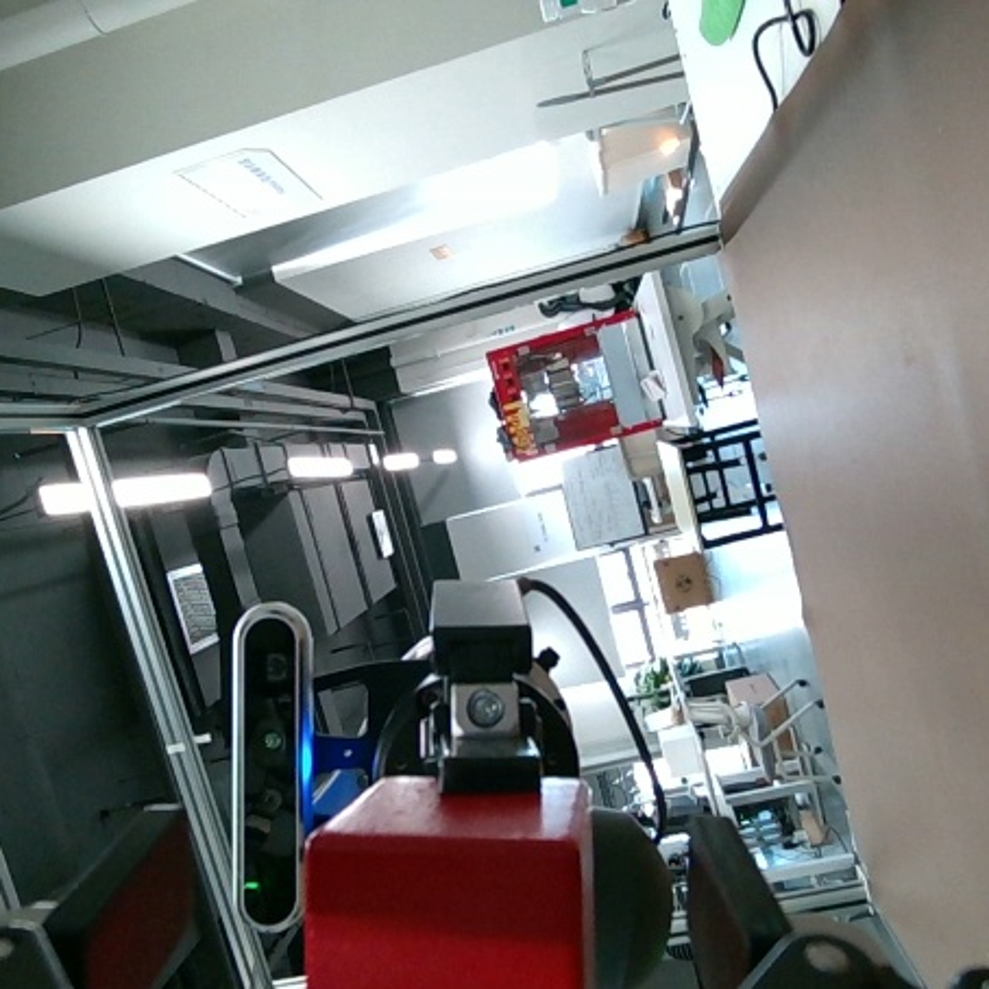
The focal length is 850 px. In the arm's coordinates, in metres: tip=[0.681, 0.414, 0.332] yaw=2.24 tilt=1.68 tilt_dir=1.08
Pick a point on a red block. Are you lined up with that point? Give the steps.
Red block: pixel (447, 918)
Where the gripper would land, going straight down: (489, 824)
Gap right in the picture ≈ -0.001 m
Gap up in the picture ≈ 0.018 m, ignoring height (the point only appears below the landing spot because of the viewpoint)
Picture right, in the arm's axes = (cos(yaw), sin(yaw)) = (cos(2.24), sin(2.24)) = (-0.620, 0.784)
Picture up, in the arm's axes = (-sin(yaw), cos(yaw)) = (-0.784, -0.620)
Move = gap right × picture right + gap up × picture up = -0.001 × (-0.620, 0.784) + 0.018 × (-0.784, -0.620) = (-0.013, -0.012) m
Target = tip + move = (0.681, 0.414) + (-0.013, -0.012) = (0.668, 0.402) m
Distance to move = √((-0.013)² + (-0.012)²) = 0.018 m
Lined up (within 0.02 m)? 0.018 < 0.02, so yes
